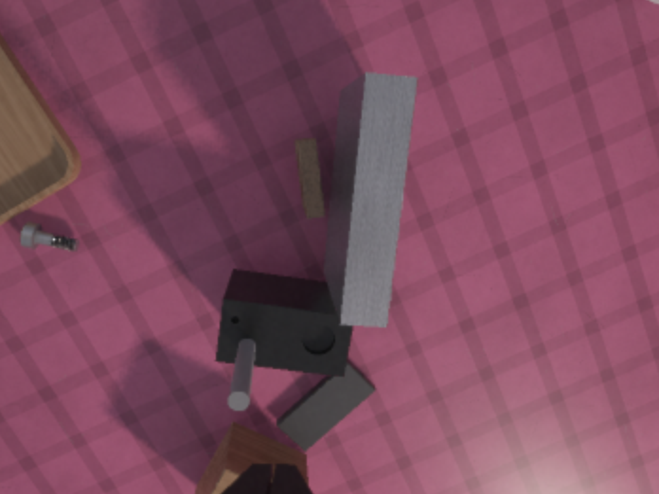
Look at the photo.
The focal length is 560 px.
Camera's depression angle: 78°
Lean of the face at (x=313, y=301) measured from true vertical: 1°
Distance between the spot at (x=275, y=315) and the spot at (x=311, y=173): 7 centimetres
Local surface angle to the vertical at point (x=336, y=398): 90°
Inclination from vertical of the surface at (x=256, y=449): 0°
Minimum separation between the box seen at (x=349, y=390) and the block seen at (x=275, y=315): 2 centimetres
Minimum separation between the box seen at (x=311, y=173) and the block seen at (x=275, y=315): 4 centimetres
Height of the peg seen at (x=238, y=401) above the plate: 6 centimetres
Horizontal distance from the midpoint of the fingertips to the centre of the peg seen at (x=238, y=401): 2 centimetres
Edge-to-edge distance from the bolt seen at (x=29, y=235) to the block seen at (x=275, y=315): 9 centimetres
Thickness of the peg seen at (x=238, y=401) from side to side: 1 centimetre
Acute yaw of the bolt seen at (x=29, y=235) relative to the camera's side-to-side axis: 14°
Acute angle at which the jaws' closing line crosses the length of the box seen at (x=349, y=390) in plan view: 45°
